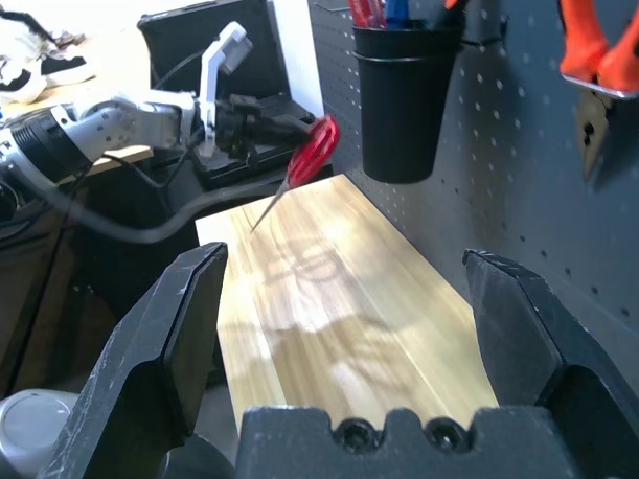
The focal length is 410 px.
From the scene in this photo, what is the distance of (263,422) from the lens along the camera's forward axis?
0.200ft

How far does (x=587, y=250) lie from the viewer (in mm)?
299

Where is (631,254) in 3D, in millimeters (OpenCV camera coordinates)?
(199, 10, 266)

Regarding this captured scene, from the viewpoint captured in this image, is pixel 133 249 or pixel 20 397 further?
pixel 133 249

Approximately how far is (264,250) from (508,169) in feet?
1.246

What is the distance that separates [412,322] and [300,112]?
1.015 m

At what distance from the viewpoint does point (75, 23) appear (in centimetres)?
206.1

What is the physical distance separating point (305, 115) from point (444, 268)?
3.015ft

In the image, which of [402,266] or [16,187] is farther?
[402,266]

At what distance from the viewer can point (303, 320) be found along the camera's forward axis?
503mm

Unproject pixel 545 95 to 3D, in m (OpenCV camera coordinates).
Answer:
(0.157, -0.100, 0.290)

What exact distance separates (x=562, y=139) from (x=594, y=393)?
261 mm

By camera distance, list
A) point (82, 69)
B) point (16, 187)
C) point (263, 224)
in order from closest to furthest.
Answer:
point (16, 187) → point (263, 224) → point (82, 69)

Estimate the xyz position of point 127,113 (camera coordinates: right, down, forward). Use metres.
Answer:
(-0.175, -0.114, 0.371)

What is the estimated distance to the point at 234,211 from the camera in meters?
0.736

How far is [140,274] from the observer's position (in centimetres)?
96.8

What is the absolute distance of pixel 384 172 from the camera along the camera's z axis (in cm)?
33.9

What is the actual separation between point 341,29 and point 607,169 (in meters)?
0.433

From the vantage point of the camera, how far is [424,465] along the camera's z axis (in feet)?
0.180

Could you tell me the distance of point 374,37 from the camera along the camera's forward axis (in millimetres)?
281

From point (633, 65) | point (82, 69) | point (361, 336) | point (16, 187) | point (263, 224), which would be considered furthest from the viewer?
point (82, 69)

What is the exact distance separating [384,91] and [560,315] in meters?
0.244

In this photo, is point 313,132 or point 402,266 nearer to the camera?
point 313,132
